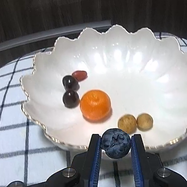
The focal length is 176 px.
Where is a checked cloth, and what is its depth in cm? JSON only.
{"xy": [3, 157], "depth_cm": 21.2}
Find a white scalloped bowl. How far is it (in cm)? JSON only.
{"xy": [147, 71], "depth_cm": 33.8}
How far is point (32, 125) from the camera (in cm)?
25.7
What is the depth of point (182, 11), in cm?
72.1
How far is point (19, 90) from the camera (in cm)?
31.4
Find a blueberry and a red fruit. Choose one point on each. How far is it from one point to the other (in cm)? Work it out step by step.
Blueberry: pixel (116, 142), depth ~ 11.6 cm
Red fruit: pixel (80, 75), depth ~ 31.7 cm
Offset across the image ~ 9.5 cm
Depth offset = 31.7 - 11.6 = 20.1 cm
Total distance = sqrt(offset across the image**2 + depth offset**2) = sqrt(9.5**2 + 20.1**2) = 22.2 cm
